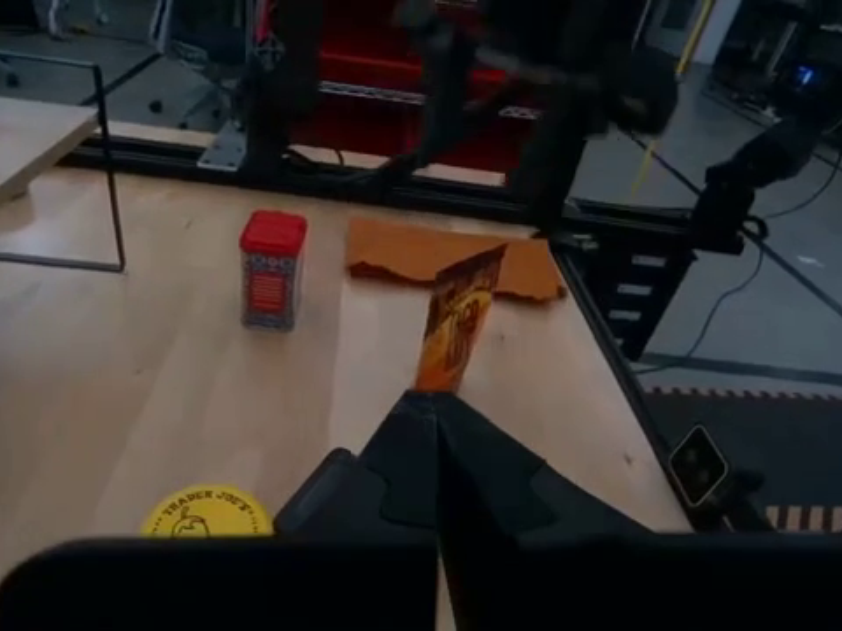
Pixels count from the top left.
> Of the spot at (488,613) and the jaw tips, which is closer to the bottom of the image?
The spot at (488,613).
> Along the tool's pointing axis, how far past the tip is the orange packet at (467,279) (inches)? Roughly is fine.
Roughly 11 in.
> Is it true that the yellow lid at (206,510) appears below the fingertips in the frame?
Yes.
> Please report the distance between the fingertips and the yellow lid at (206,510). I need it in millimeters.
Roughly 137 mm.
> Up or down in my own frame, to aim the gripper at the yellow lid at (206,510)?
Down.
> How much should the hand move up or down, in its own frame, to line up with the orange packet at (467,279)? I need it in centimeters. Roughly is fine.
5 cm down.
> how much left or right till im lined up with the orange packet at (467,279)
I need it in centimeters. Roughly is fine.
5 cm to the right.
